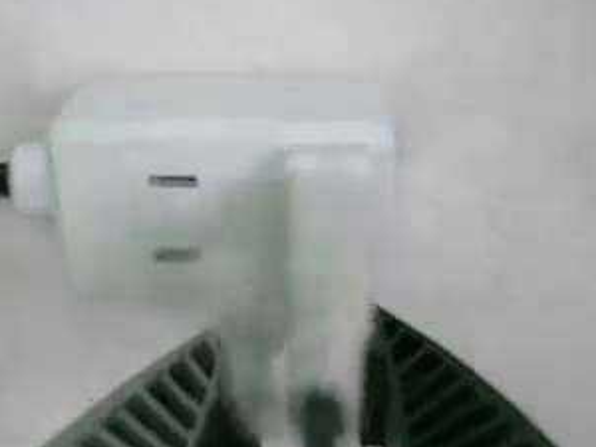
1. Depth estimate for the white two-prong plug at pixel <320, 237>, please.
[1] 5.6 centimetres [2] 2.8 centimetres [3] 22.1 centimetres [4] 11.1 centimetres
4
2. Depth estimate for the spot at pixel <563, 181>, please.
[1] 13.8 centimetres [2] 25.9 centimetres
1
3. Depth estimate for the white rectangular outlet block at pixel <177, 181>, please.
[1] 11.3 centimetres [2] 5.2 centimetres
1
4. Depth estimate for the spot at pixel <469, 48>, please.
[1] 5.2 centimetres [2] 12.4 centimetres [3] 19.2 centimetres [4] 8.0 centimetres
2
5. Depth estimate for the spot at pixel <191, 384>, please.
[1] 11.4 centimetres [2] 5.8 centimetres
1
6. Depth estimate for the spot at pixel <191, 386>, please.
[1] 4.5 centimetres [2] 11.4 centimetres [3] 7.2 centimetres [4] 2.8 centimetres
2
